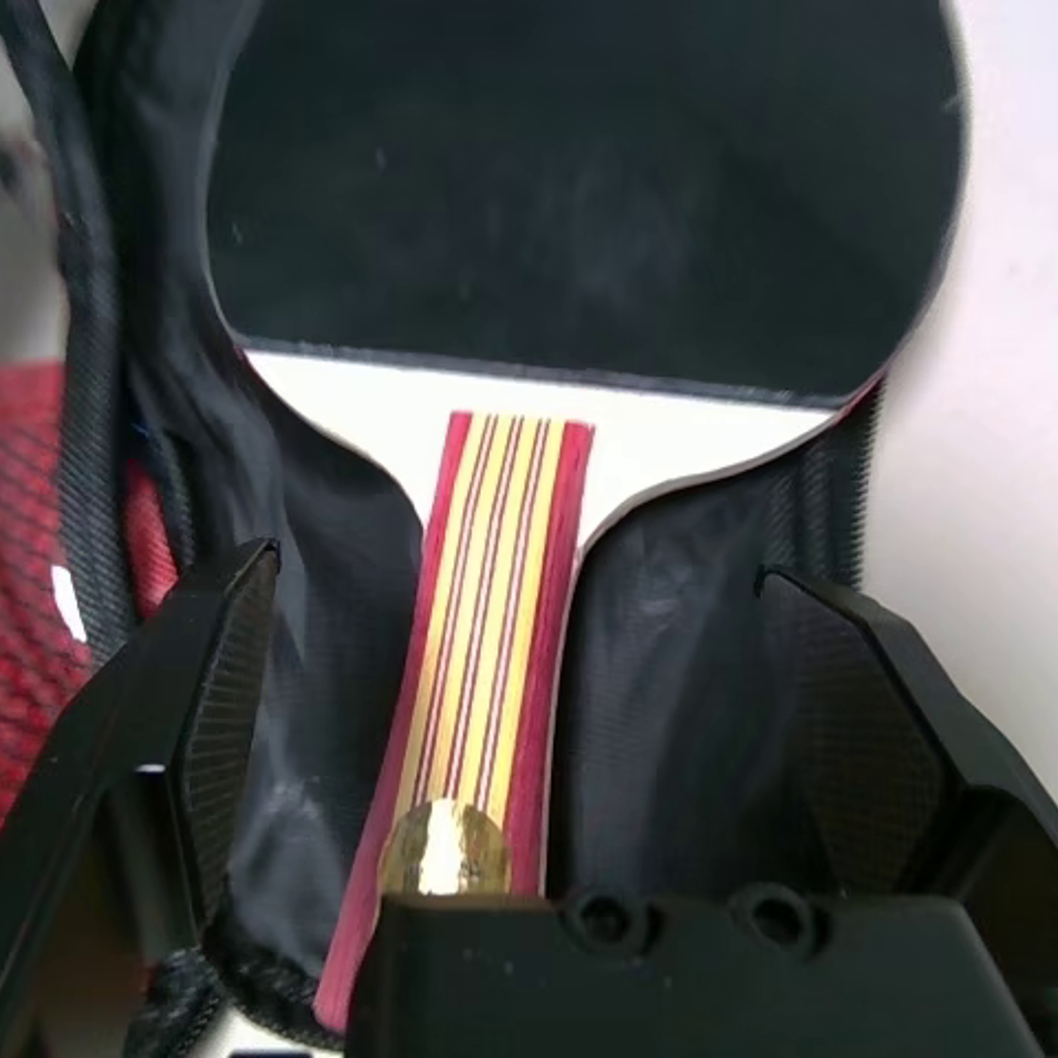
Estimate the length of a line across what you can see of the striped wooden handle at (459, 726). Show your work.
Real size ~ 2.7 cm
Edge pixels: (396, 712), (546, 747)
Apparent size = sqrt((546 - 396)**2 + (747 - 712)**2) = 154 px
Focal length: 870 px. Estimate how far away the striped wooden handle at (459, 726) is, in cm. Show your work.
Depth = focal length * real size / apparent size = 870 * 2.7 / 154 = 15.3 cm
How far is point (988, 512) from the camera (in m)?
0.157
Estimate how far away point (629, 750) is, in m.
0.158
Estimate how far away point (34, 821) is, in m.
0.073
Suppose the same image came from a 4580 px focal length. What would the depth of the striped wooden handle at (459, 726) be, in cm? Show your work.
Depth = focal length * real size / apparent size = 4580 * 2.7 / 154 = 80.3 cm
